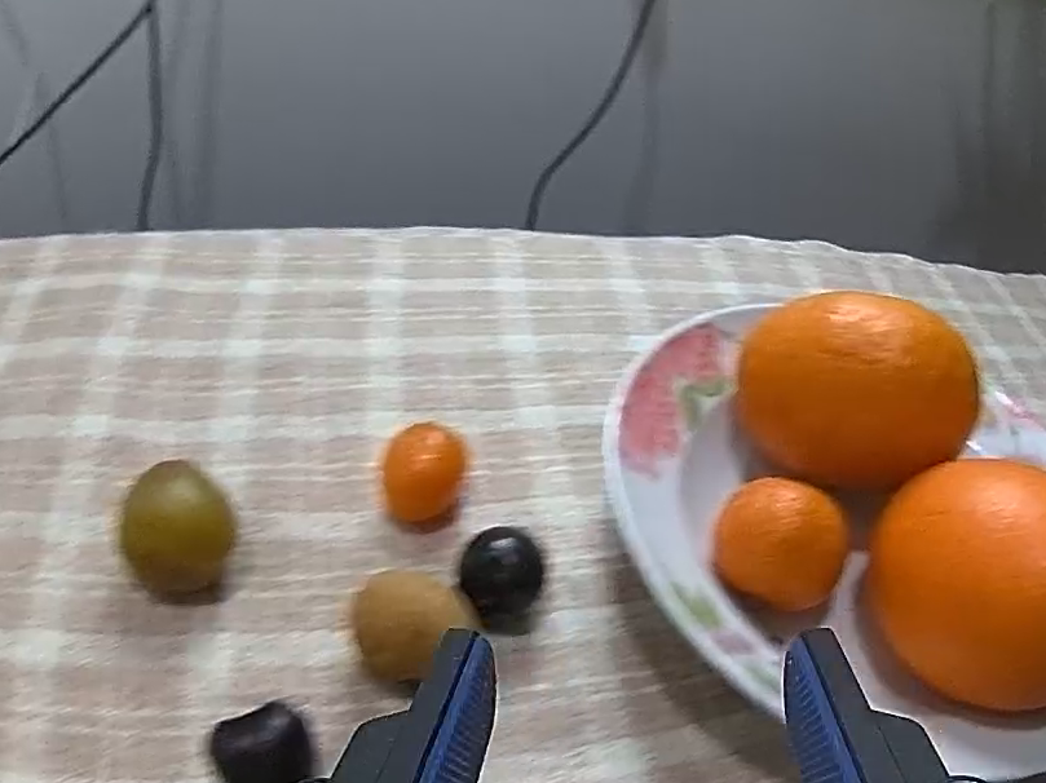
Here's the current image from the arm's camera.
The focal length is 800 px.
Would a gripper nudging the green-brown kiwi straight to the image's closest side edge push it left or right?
Left
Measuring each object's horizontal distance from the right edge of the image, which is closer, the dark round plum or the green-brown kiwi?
The dark round plum
